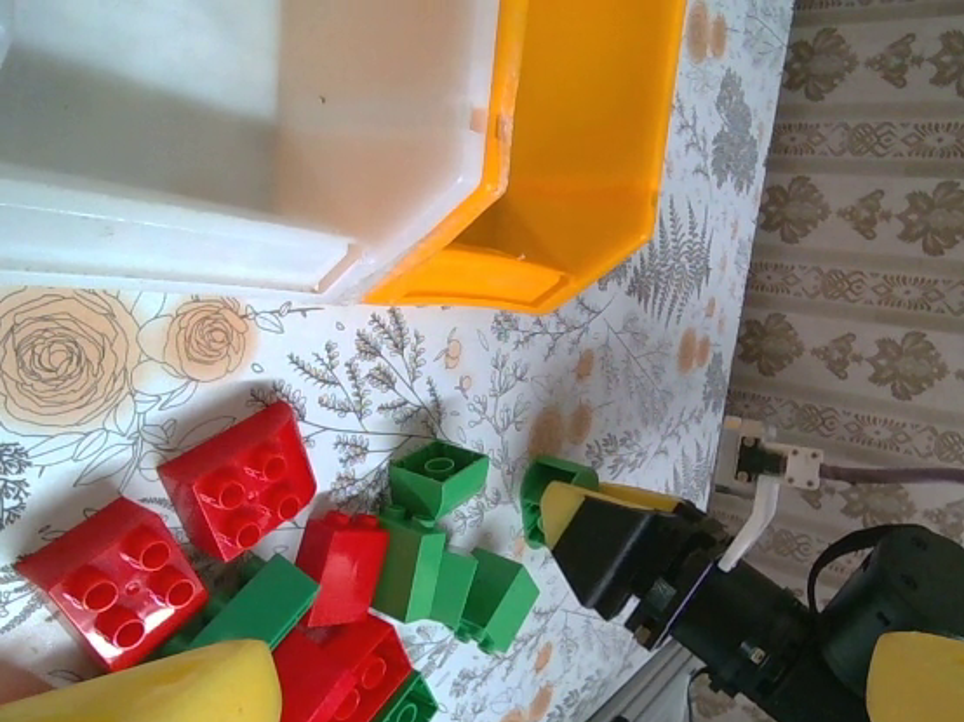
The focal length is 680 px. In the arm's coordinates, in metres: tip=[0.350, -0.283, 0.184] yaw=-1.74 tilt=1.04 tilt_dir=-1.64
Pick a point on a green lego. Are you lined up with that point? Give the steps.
Green lego: at (439, 477)
Where the gripper would land if lowered vertically: (17, 445)
Gap right in the picture ≈ 0.135 m
Gap up in the picture ≈ -0.062 m
Picture right, in the arm's axes = (cos(yaw), sin(yaw)) = (cos(-1.74), sin(-1.74)) = (-0.168, -0.986)
Picture up, in the arm's axes = (-sin(yaw), cos(yaw)) = (0.986, -0.168)
Move = gap right · picture right + gap up · picture up = 0.135 · (-0.168, -0.986) + (-0.062) · (0.986, -0.168) = (-0.084, -0.123) m
Goal = tip + move = (0.350, -0.283) + (-0.084, -0.123) = (0.266, -0.406) m
Length of the move = √((-0.084)² + (-0.123)²) = 0.149 m
Lined up (within 0.02 m)? 0.149 ≥ 0.02, so no
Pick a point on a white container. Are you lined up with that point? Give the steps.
White container: at (199, 147)
Where the gripper would land if lowered vertically: (17, 445)
Gap right in the picture ≈ 0.064 m
Gap up in the picture ≈ 0.072 m
Picture right, in the arm's axes = (cos(yaw), sin(yaw)) = (cos(-1.74), sin(-1.74)) = (-0.168, -0.986)
Picture up, in the arm's axes = (-sin(yaw), cos(yaw)) = (0.986, -0.168)
Move = gap right · picture right + gap up · picture up = 0.064 · (-0.168, -0.986) + 0.072 · (0.986, -0.168) = (0.060, -0.075) m
Goal = tip + move = (0.350, -0.283) + (0.060, -0.075) = (0.410, -0.358) m
Length of the move = √(0.060² + (-0.075)²) = 0.096 m
Lined up (within 0.02 m)? 0.096 ≥ 0.02, so no
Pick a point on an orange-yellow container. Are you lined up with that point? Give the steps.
Orange-yellow container: at (575, 213)
Where the gripper would land if lowered vertically: (17, 445)
Gap right in the picture ≈ 0.204 m
Gap up in the picture ≈ 0.044 m
Picture right, in the arm's axes = (cos(yaw), sin(yaw)) = (cos(-1.74), sin(-1.74)) = (-0.168, -0.986)
Picture up, in the arm's axes = (-sin(yaw), cos(yaw)) = (0.986, -0.168)
Move = gap right · picture right + gap up · picture up = 0.204 · (-0.168, -0.986) + 0.044 · (0.986, -0.168) = (0.009, -0.209) m
Goal = tip + move = (0.350, -0.283) + (0.009, -0.209) = (0.359, -0.492) m
Length of the move = √(0.009² + (-0.209)²) = 0.209 m
Lined up (within 0.02 m)? 0.209 ≥ 0.02, so no
